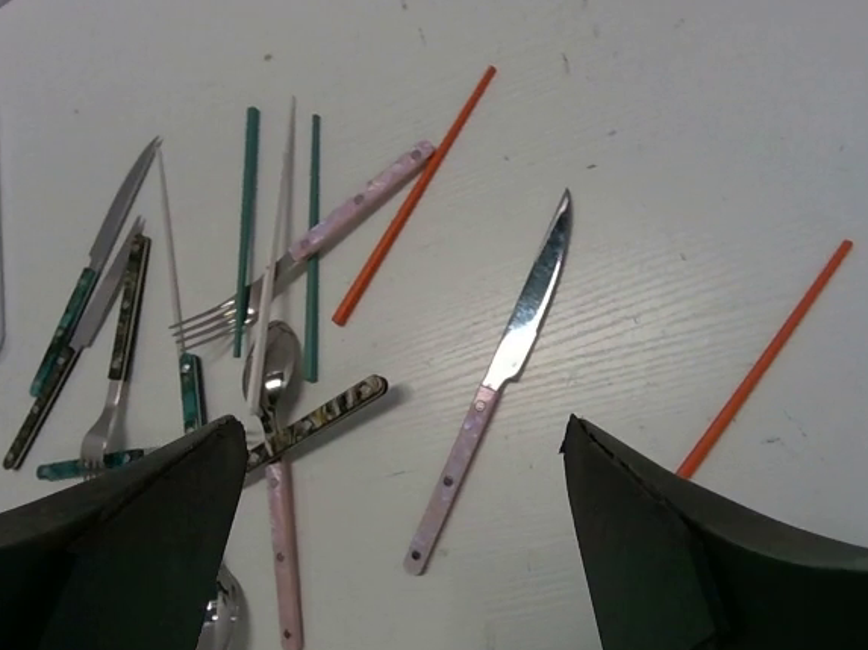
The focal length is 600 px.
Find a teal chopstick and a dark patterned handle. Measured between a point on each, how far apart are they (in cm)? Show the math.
Teal chopstick: at (252, 138), depth ≈ 43.2 cm
Dark patterned handle: at (134, 278), depth ≈ 45.4 cm
Difference across the image ≈ 13.9 cm
Depth difference = 45.4 - 43.2 = 2.2 cm
Distance = sqrt(difference across the image^2 + depth difference^2) = sqrt(13.9^2 + 2.2^2) = 14.1 cm
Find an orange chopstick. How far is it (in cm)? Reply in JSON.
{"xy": [365, 275], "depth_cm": 37.8}
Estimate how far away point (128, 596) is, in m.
0.091
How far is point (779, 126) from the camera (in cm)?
30.0
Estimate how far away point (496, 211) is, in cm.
35.3
